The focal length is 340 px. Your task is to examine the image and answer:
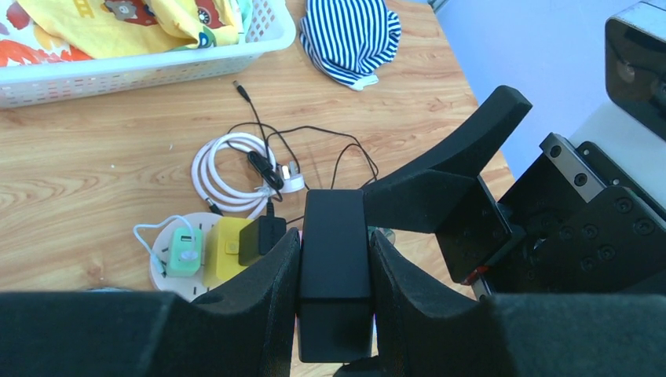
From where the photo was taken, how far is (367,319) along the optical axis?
11.9 centimetres

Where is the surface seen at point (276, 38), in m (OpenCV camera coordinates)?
(-0.078, -0.193, 0.425)

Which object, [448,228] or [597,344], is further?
[448,228]

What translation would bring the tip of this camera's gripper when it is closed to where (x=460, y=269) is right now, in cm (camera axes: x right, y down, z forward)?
(7.1, 2.6, 4.7)

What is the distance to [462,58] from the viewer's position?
86.2 centimetres

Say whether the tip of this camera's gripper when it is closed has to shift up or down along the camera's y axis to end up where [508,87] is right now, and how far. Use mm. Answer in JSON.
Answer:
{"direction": "up", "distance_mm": 72}

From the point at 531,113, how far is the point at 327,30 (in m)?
0.51

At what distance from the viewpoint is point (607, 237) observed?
124mm

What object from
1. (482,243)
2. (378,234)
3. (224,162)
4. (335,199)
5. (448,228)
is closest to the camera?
(378,234)

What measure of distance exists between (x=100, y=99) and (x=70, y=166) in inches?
3.42

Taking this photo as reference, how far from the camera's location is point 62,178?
338 mm

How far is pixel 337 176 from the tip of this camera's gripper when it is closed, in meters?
0.37

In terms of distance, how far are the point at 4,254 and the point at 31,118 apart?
13.9 centimetres

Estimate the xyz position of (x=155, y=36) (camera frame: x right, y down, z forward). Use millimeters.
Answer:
(-217, -184, 398)

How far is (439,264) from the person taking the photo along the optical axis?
0.56 meters

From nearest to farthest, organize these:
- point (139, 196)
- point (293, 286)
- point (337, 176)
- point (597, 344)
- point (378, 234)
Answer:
point (597, 344)
point (293, 286)
point (378, 234)
point (139, 196)
point (337, 176)

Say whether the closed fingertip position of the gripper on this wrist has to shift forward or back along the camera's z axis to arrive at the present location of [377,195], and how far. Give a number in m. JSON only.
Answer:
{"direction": "forward", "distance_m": 0.040}

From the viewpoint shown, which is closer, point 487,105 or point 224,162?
point 487,105

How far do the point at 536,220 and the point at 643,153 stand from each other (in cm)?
5.1

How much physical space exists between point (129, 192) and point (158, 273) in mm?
102

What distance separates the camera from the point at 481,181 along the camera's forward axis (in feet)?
0.63

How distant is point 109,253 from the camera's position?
1.109 feet

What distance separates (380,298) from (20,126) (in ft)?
1.37

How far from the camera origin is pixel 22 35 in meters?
0.33

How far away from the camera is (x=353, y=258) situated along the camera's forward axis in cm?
12.8

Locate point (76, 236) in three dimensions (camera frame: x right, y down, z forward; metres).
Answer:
(-0.258, 0.043, 0.329)

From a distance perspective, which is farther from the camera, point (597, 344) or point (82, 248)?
point (82, 248)
